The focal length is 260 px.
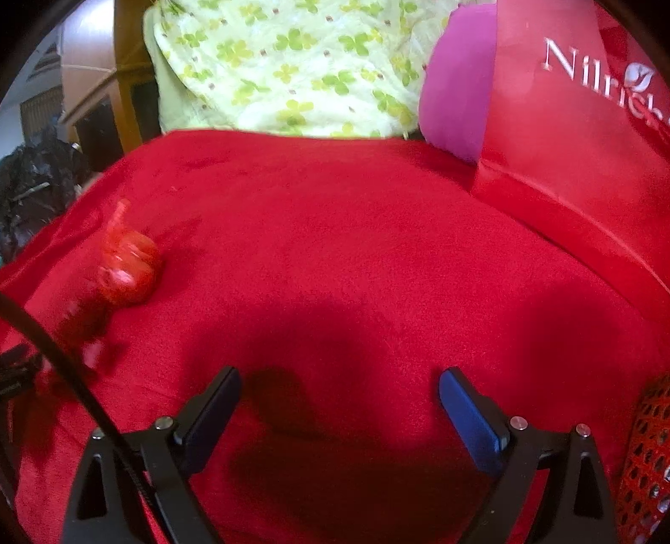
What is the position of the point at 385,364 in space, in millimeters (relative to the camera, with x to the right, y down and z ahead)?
(25, 45, 120)

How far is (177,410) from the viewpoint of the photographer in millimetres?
103

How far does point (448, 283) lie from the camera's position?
15.6 centimetres

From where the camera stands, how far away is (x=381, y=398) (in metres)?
0.107

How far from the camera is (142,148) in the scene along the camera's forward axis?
43.3cm

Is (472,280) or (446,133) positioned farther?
(446,133)

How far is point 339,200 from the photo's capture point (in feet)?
0.820

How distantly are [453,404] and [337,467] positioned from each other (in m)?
0.055

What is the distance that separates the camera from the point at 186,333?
144 mm

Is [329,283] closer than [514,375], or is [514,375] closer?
[514,375]

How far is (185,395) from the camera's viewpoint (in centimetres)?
11.0

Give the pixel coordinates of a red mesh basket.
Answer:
(647, 461)

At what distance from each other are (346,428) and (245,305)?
0.098m

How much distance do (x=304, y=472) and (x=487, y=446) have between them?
0.073m

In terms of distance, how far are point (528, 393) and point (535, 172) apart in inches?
7.50

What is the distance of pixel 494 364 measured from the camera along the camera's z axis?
11.2 cm

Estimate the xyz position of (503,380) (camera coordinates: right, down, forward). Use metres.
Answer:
(0.087, 0.054, 0.104)

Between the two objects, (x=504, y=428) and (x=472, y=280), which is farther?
(x=472, y=280)
